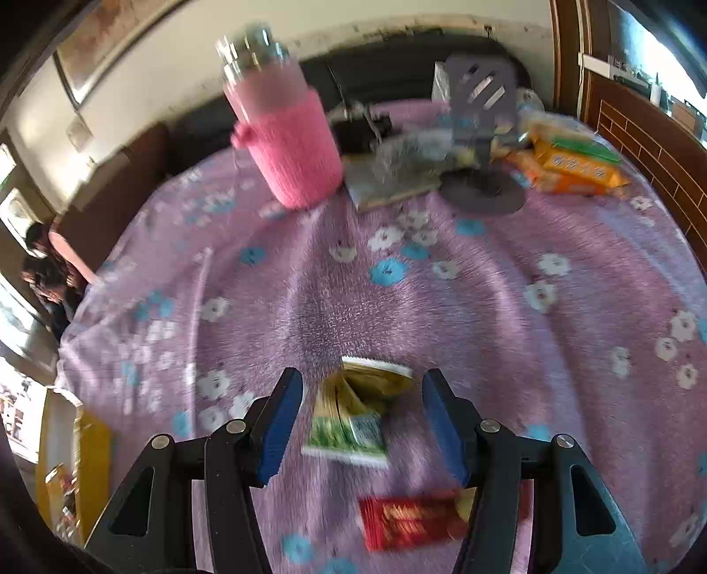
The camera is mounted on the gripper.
the red packet located at (411, 521) → the pink-sleeved bottle located at (287, 133) length = 273 millimeters
distance camera to the green snack packet located at (354, 420) = 112 millimeters
depth reading for the grey phone stand located at (482, 133) = 168 millimeters
